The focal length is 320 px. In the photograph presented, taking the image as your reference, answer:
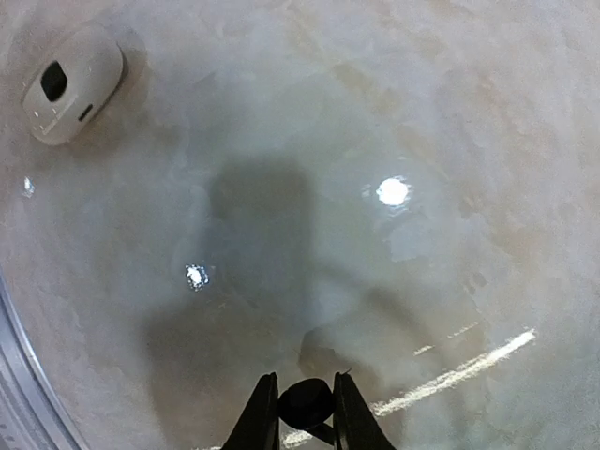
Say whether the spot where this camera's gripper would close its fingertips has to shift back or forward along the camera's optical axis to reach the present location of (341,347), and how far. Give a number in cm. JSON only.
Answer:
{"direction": "forward", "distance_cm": 1.8}

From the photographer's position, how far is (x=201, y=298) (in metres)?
0.12

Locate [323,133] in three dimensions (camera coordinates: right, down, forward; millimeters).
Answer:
(8, -31, 107)

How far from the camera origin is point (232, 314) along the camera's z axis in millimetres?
114

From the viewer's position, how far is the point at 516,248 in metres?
0.10

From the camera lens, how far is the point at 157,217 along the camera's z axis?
0.11 metres

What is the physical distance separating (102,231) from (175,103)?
0.200 feet

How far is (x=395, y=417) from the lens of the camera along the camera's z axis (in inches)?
4.37

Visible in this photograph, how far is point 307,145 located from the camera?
0.11m

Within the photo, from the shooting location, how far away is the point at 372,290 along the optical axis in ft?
0.36

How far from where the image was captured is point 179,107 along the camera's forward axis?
111 millimetres

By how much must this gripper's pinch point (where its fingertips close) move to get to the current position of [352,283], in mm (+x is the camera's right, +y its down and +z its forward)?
(16, -32, 16)

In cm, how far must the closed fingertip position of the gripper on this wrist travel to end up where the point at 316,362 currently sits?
2.0

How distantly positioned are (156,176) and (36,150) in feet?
0.26

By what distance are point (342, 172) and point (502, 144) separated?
6.3cm

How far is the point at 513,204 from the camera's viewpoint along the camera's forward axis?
10.3 cm

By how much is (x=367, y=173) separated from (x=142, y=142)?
86 millimetres

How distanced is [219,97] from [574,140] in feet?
0.48

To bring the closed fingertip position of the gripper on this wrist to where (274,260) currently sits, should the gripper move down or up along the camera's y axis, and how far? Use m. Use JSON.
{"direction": "up", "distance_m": 0.040}

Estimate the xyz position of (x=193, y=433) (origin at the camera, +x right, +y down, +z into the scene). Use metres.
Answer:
(-0.049, 0.096, 0.119)

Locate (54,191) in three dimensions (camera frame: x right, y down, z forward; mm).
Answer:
(-115, -15, 118)

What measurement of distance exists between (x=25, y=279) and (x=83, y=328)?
4.8cm
